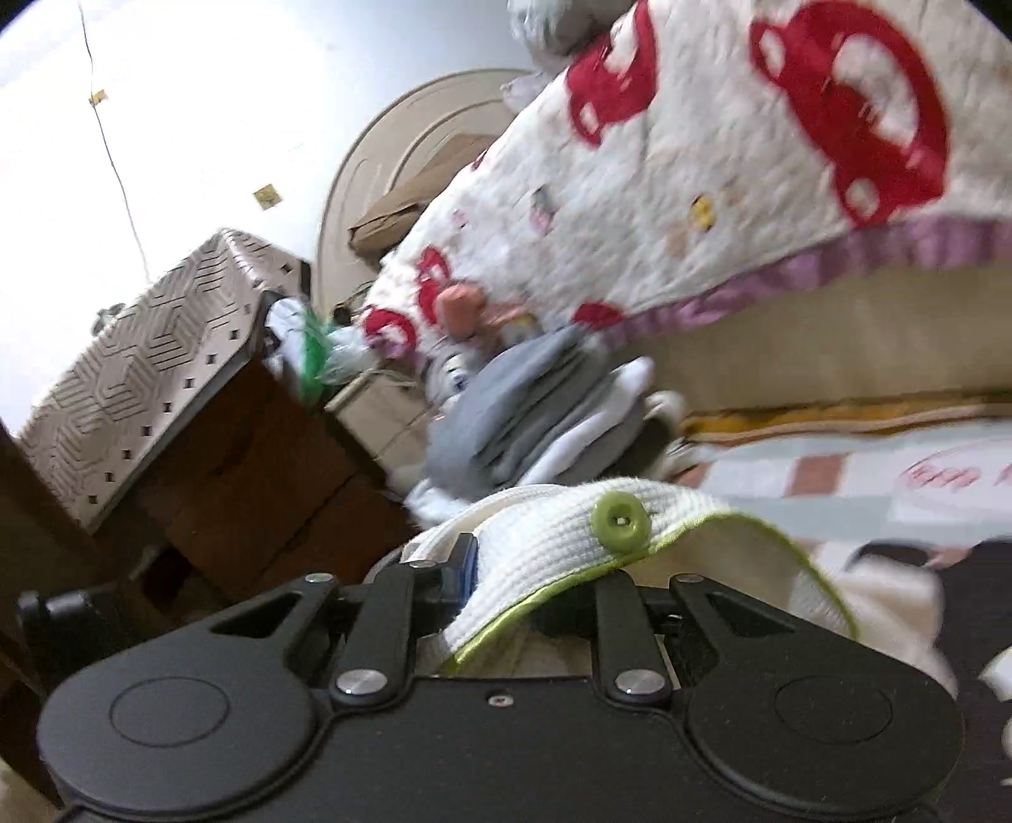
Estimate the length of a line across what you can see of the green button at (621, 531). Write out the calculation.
Physical size ≈ 1.3 cm
Edge pixels: (621, 491), (621, 554)
Size in the image = 554 − 491 = 63 px
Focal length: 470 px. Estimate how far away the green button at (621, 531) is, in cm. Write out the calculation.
Depth = focal length × physical size / size in the image = 470 × 1.3 / 63 = 9.7 cm
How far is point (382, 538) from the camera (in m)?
0.85
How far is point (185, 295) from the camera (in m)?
0.57
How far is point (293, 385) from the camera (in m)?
0.95
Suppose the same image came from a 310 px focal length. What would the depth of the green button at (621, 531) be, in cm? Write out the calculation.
Depth = focal length × physical size / size in the image = 310 × 1.3 / 63 = 6.4 cm
